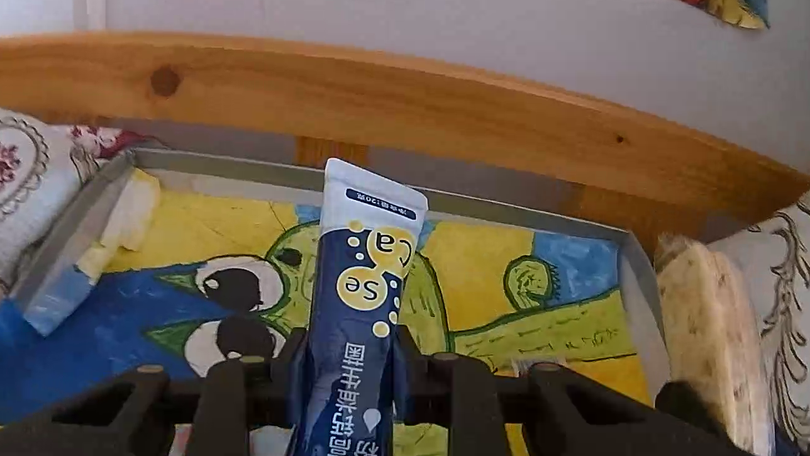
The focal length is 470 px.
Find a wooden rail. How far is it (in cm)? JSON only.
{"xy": [345, 97], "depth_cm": 26.3}
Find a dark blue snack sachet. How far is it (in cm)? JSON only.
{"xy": [361, 292], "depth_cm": 14.3}
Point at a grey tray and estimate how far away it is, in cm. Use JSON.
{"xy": [94, 211], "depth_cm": 25.2}
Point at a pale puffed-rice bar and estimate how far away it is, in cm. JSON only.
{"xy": [713, 343], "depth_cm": 12.6}
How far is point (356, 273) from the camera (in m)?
0.147
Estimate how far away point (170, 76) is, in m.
0.260
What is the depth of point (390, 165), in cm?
28.5
